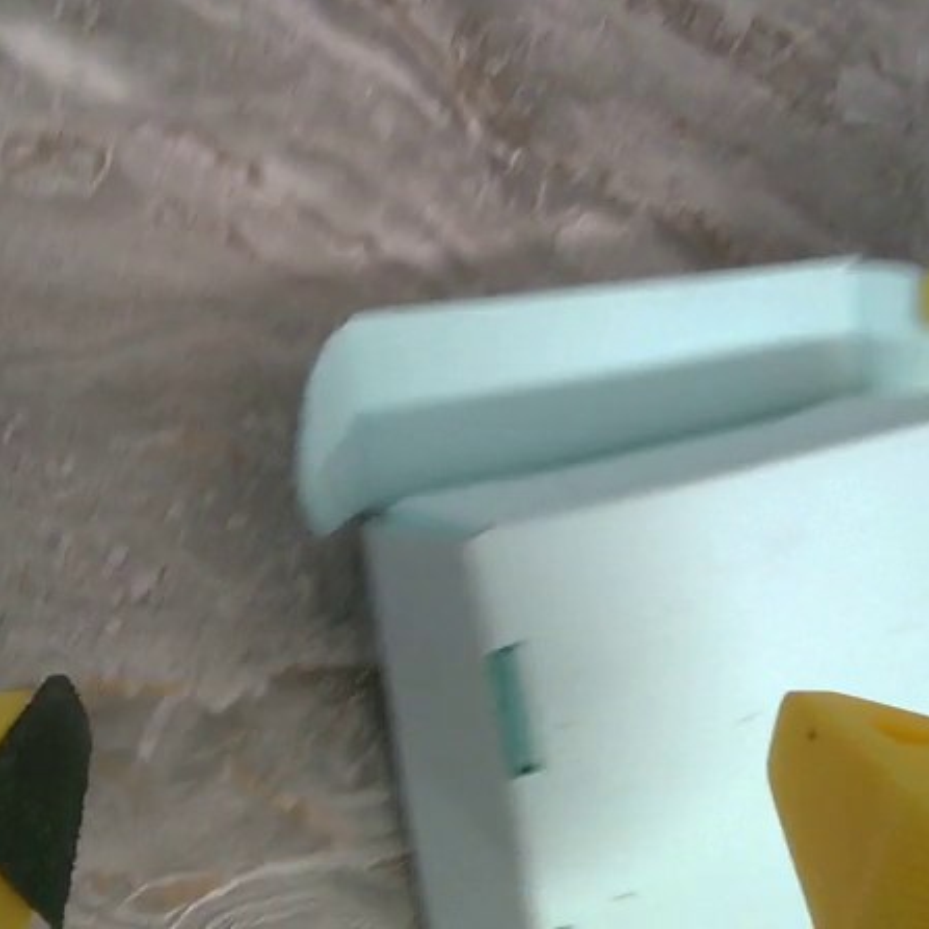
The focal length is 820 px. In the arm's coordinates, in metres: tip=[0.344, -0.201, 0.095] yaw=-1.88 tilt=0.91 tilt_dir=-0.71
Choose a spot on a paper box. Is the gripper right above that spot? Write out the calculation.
Paper box: at (730, 618)
Where the gripper would land: (238, 739)
Gap right in the image ≈ 0.070 m
Gap up in the image ≈ 0.020 m
Image right, in the arm's axes = (cos(yaw), sin(yaw)) = (cos(-1.88), sin(-1.88)) = (-0.304, -0.953)
Image up, in the arm's axes = (-sin(yaw), cos(yaw)) = (0.953, -0.304)
Move = gap right * image right + gap up * image up = 0.070 * (-0.304, -0.953) + 0.020 * (0.953, -0.304) = (-0.002, -0.073) m
New position = tip + move = (0.344, -0.201) + (-0.002, -0.073) = (0.342, -0.274) m
Distance to move = sqrt((-0.002)^2 + (-0.073)^2) = 0.073 m
Lined up (within 0.02 m)? 0.073 >= 0.02, so no
